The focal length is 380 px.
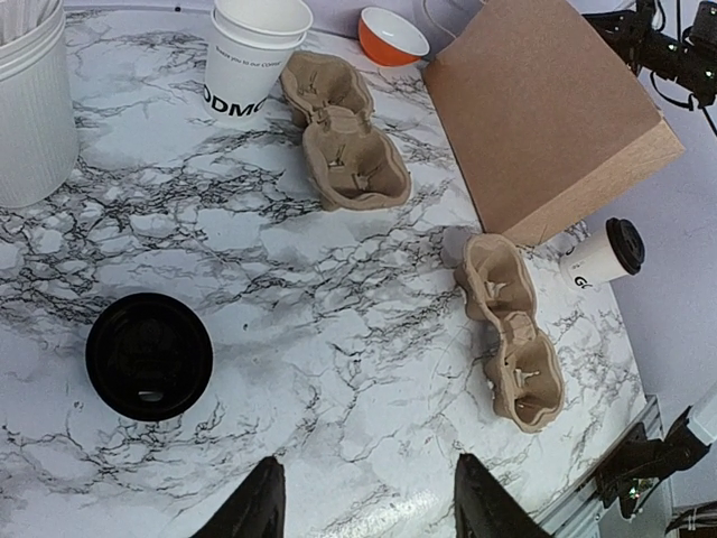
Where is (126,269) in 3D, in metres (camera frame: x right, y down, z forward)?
(-0.185, -0.005, 0.253)

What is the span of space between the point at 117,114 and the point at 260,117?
0.152m

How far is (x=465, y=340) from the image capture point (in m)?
0.388

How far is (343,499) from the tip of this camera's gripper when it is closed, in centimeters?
21.4

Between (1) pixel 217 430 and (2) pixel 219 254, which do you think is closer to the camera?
(1) pixel 217 430

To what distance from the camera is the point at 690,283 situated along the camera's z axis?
1.737ft

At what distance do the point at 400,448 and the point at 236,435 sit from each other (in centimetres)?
14.1

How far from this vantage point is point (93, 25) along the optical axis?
307 millimetres

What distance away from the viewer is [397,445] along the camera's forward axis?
30.6cm

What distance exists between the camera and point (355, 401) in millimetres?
305

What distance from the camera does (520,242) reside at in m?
0.482

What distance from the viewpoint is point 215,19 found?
24.2 cm

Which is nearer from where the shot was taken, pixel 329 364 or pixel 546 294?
pixel 329 364

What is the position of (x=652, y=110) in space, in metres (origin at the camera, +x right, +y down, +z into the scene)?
(0.268, -0.155, 0.260)

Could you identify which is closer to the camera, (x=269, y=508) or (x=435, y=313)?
(x=269, y=508)

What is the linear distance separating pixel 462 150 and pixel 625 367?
471 millimetres

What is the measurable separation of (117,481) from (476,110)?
0.555 m

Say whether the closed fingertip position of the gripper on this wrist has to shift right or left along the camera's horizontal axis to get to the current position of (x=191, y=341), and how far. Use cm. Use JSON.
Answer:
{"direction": "left", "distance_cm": 12.3}

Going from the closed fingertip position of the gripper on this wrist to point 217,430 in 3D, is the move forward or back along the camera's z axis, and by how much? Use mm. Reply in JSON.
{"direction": "forward", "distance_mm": 152}

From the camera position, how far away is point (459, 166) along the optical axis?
1.652 ft

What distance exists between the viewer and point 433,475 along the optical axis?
309 mm

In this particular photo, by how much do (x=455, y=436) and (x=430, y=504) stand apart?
0.071 metres

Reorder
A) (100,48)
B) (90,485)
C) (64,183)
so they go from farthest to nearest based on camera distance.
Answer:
(100,48)
(64,183)
(90,485)

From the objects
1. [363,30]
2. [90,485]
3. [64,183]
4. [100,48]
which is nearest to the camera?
[90,485]

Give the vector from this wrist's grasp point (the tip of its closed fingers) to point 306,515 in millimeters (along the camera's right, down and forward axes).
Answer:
(-46, 129, 155)

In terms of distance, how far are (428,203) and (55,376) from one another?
0.411 metres

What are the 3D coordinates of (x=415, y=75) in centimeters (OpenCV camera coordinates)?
(8.1, -32.7, 55.5)
